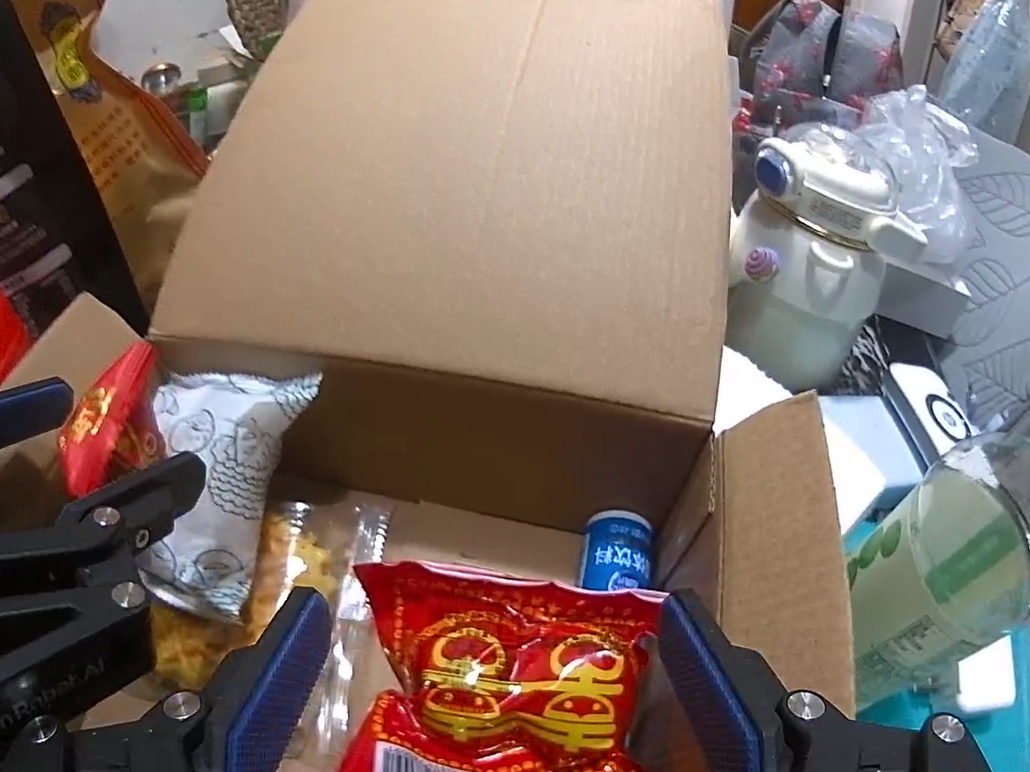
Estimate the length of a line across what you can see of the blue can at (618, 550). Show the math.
Actual size ~ 2.8 cm
Edges: (582, 549), (652, 552)
Size in pixels = sqrt((652 - 582)**2 + (552 - 549)**2) = 70 px
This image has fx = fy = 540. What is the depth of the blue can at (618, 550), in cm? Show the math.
Distance = focal length * actual size / size in pixels = 540 * 2.8 / 70 = 21.6 cm
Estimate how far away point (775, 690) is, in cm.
7.7
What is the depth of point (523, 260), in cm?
17.6
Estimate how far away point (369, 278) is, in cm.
18.4
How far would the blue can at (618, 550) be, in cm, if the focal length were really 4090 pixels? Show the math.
Distance = focal length * actual size / size in pixels = 4090 * 2.8 / 70 = 163.6 cm
